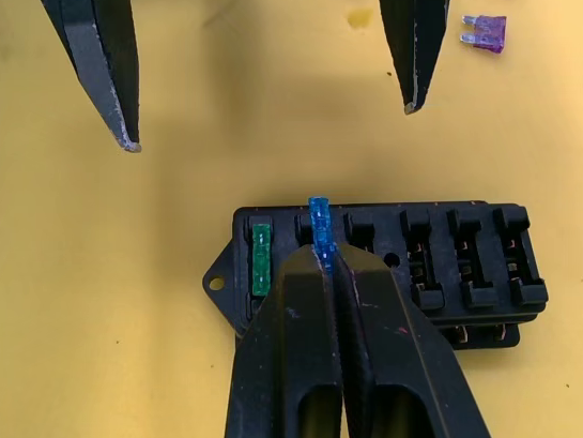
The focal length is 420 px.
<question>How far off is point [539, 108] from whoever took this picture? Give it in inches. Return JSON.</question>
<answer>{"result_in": 7.0}</answer>
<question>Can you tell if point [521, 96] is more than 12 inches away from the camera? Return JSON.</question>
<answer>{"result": false}</answer>
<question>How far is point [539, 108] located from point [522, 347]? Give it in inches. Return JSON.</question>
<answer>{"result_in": 3.9}</answer>
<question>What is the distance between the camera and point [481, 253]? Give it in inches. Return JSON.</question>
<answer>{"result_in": 5.0}</answer>
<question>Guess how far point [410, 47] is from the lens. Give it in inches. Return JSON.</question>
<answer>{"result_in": 4.3}</answer>
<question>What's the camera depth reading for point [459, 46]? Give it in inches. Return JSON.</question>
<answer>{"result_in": 7.3}</answer>
